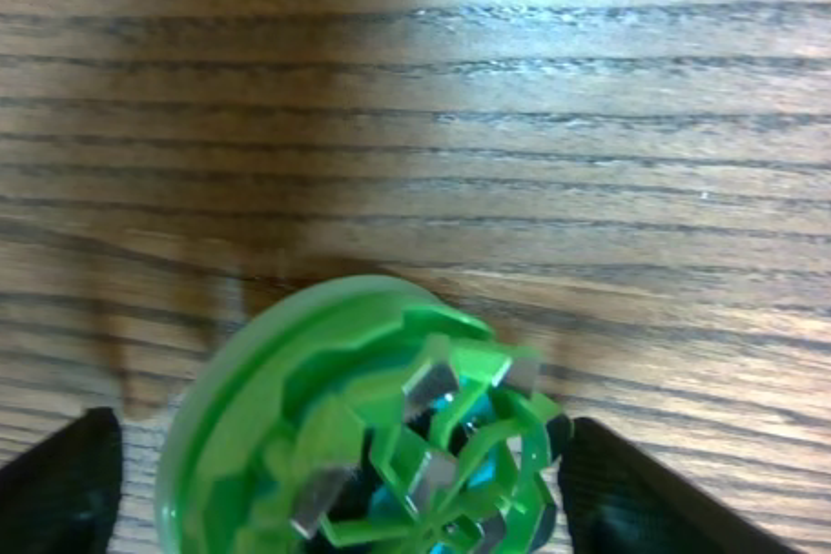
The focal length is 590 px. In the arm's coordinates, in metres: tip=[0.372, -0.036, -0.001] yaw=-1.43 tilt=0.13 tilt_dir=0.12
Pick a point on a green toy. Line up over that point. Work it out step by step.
Green toy: at (369, 434)
Going straight down, the gripper lands at: (339, 437)
Offset right in the picture: about 0.004 m
Offset up in the picture: about 0.013 m
Picture right, in the arm's axes = (cos(yaw), sin(yaw)) = (cos(-1.43), sin(-1.43)) = (0.140, -0.990)
Picture up, in the arm's axes = (-sin(yaw), cos(yaw)) = (0.990, 0.140)
Move = offset right * picture right + offset up * picture up = 0.004 * (0.140, -0.990) + 0.013 * (0.990, 0.140) = (0.013, -0.002) m
Goal = tip + move = (0.372, -0.036) + (0.013, -0.002) = (0.385, -0.038) m
Length of the move = sqrt(0.013^2 + (-0.002)^2) = 0.013 m
Already lined up (within 0.02 m)? 0.013 < 0.02, so yes
